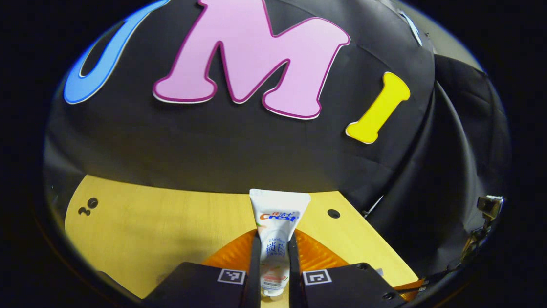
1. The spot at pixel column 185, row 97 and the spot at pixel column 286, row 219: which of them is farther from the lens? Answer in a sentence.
Of the spot at pixel column 185, row 97 and the spot at pixel column 286, row 219, the one farther from the camera is the spot at pixel column 185, row 97.
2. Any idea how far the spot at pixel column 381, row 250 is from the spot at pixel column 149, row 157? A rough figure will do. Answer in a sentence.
As the crow flies, the spot at pixel column 381, row 250 to the spot at pixel column 149, row 157 is 74 centimeters.
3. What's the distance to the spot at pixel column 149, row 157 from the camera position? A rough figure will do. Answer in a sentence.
The distance from the camera to the spot at pixel column 149, row 157 comes out to 31 centimeters.
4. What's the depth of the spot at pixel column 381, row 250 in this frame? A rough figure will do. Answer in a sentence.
Along the camera's viewing axis, the spot at pixel column 381, row 250 is 31 centimeters out.
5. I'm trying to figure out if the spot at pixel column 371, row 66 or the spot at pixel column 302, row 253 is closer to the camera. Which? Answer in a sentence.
Measured from the camera, the closer of the spot at pixel column 371, row 66 and the spot at pixel column 302, row 253 is the spot at pixel column 302, row 253.
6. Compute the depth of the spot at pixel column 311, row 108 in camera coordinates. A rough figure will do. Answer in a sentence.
The distance from the camera to the spot at pixel column 311, row 108 comes out to 35 centimeters.
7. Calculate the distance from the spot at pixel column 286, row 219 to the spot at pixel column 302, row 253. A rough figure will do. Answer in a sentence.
The vector from the spot at pixel column 286, row 219 to the spot at pixel column 302, row 253 has a length of 3 centimeters.
